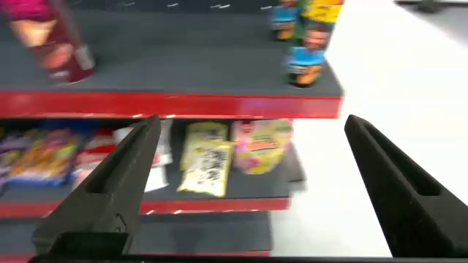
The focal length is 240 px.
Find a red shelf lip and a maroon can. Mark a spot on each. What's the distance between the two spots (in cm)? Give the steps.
Red shelf lip: at (23, 104), depth ≈ 37.9 cm
Maroon can: at (42, 26), depth ≈ 30.8 cm
Gap across the image ≈ 12.6 cm
Depth gap = 37.9 − 30.8 = 7.1 cm
Distance = √(gap across the image² + depth gap²) = √(12.6² + 7.1²) = 14.5 cm
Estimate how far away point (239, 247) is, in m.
1.036
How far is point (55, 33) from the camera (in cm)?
32.0
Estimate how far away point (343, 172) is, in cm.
142.3
